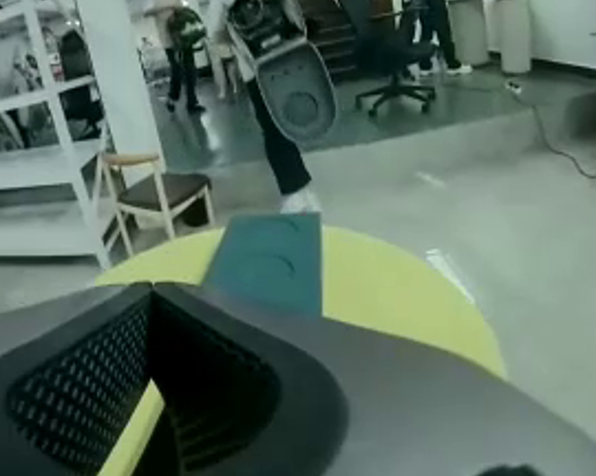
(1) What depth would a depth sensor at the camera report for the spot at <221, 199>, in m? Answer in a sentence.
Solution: The spot at <221, 199> has a depth from the camera of 2.0m.
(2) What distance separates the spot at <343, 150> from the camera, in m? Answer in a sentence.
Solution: In camera coordinates, the spot at <343, 150> has a depth of 2.0m.
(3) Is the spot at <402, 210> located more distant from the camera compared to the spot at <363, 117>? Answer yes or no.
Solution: No
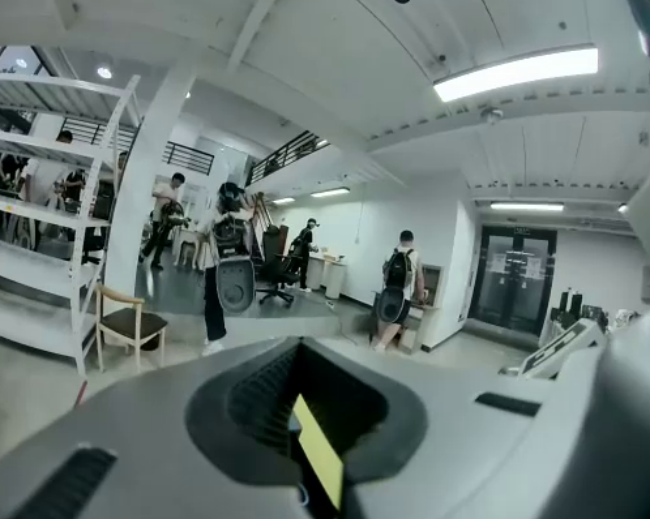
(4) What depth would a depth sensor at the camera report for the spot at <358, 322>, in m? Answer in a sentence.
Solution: The spot at <358, 322> has a depth from the camera of 3.0m.
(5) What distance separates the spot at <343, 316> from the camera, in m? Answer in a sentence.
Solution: In camera coordinates, the spot at <343, 316> has a depth of 2.8m.
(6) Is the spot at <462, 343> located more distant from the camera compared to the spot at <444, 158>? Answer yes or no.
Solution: Yes
